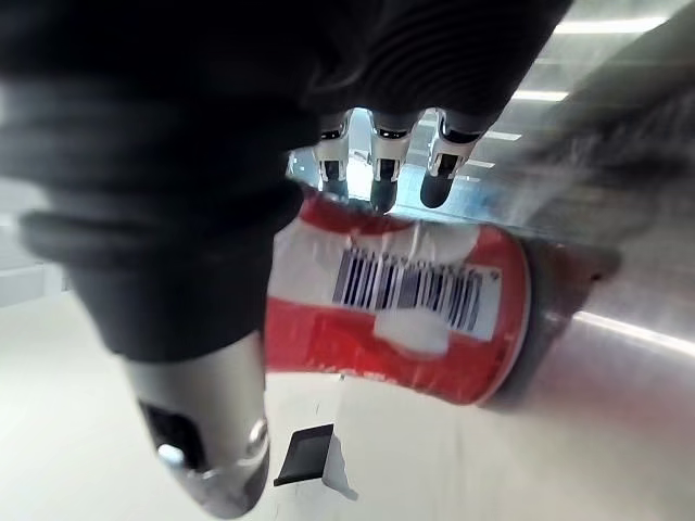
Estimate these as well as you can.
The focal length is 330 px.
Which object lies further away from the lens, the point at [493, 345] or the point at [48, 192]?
the point at [493, 345]
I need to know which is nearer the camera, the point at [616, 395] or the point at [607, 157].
the point at [616, 395]
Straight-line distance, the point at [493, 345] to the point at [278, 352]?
about 9.5 cm
